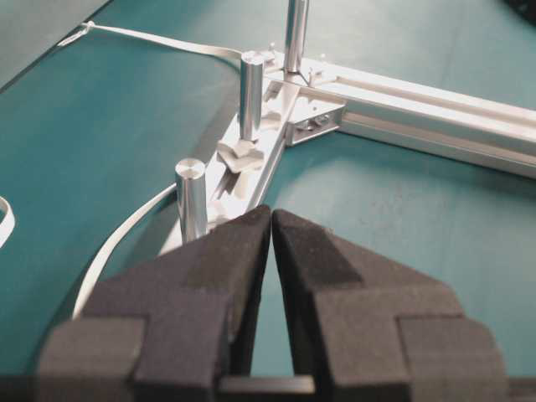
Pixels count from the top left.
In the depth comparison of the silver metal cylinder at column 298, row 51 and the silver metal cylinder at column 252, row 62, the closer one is the silver metal cylinder at column 252, row 62.
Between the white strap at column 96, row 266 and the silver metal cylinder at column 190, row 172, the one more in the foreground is the silver metal cylinder.
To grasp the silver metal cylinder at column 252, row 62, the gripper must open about 1.1 centimeters.
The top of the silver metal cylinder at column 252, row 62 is 8.2 centimeters above the table.
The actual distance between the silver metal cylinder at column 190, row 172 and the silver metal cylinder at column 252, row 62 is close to 7.9 centimeters.
